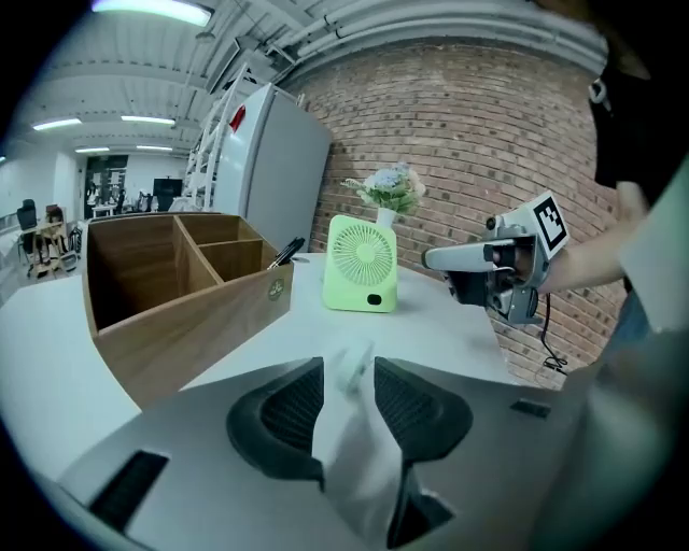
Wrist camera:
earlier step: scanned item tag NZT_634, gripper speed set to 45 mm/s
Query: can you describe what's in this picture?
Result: a gripper's black fingers point toward a white table with a wooden organizer, a small green fan and some flowers, while a person on the right holds another gripper-like device.
Query: Check which of the point at (218, 369) and the point at (338, 208) is farther from the camera.
Result: point at (338, 208)
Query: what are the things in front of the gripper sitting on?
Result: a white tabletop
Query: Is distance camera to the point at (406, 245) smaller than 60cm?
Result: no
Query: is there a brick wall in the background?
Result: yes, there's a brick wall behind the table.
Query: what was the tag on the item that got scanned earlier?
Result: NZT_634
Query: the tape measure seen at (350, 369) further than 11cm from cam
Result: yes
